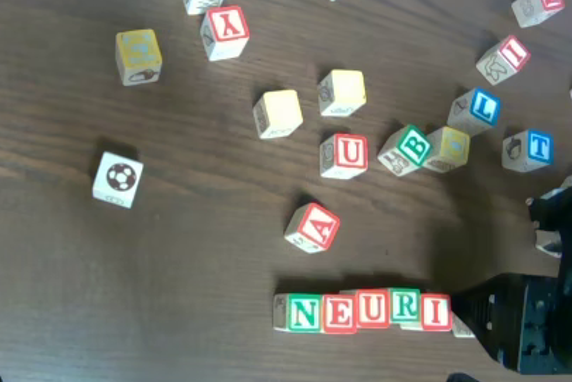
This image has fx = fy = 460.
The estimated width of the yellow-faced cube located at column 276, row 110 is 3.7 centimetres.
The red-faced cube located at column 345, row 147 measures 3.9 centimetres across.
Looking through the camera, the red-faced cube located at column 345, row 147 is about 38.8 centimetres away.
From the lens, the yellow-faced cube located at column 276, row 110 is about 37.5 centimetres away.
